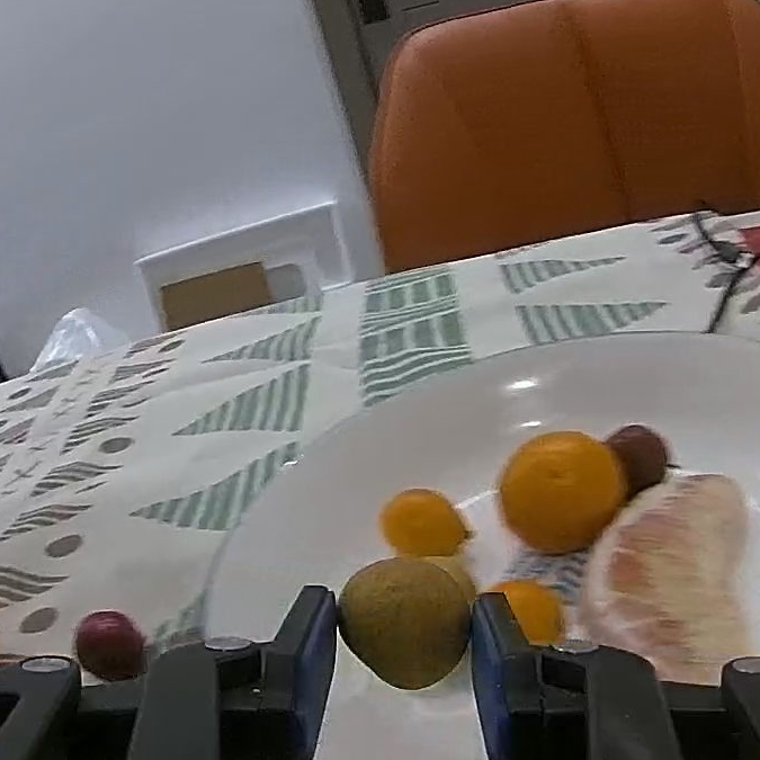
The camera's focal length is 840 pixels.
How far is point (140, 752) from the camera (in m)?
0.070
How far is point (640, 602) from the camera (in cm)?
20.1
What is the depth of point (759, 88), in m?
0.700
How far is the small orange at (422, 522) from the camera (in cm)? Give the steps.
True span ~ 2.7 cm
Endpoints: (380, 526), (464, 520)
Span in the image = sqrt((464 - 380)**2 + (526 - 520)**2) = 84 px
Distance = focal length * true span / span in the image = 840 * 2.7 / 84 = 27.0 cm
